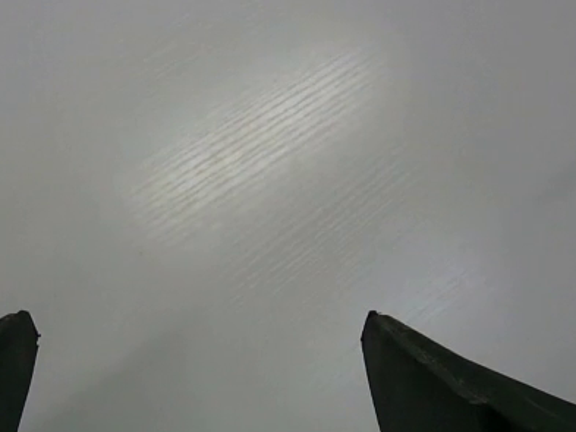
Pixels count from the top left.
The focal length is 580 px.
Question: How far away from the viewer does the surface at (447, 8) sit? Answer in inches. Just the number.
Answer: 15.5

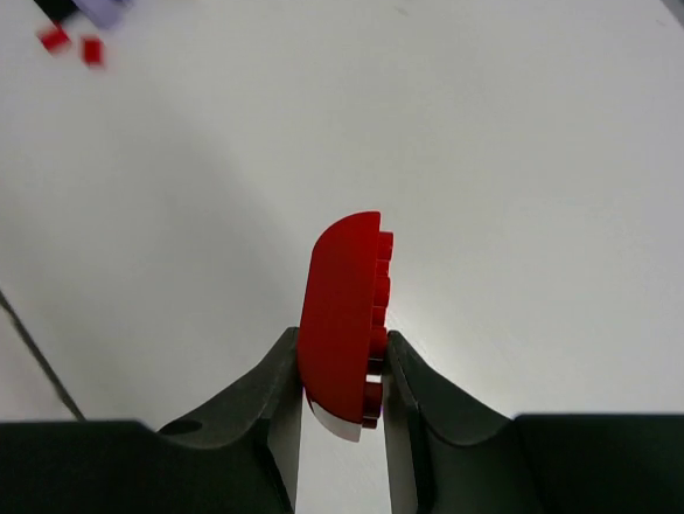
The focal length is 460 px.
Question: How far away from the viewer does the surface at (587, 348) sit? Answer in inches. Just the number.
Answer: 16.6

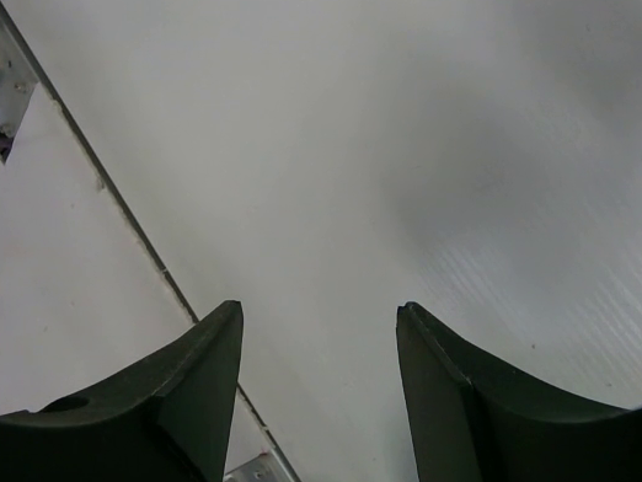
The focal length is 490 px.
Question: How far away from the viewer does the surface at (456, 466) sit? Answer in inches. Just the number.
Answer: 3.3

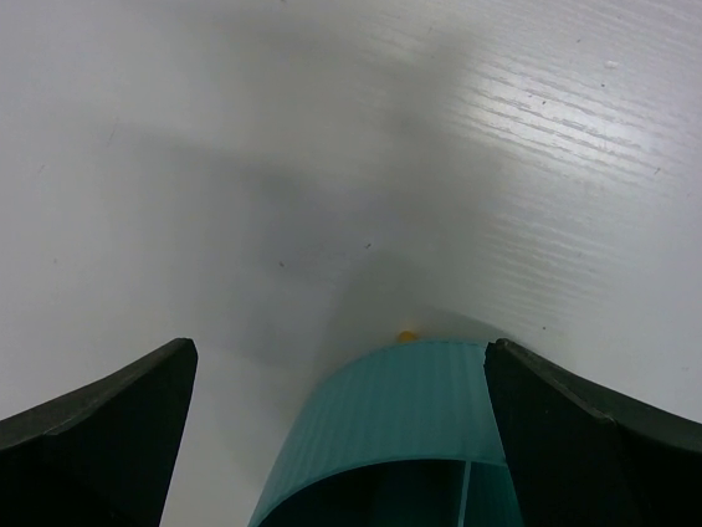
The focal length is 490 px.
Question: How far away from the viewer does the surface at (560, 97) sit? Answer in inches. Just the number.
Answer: 7.3

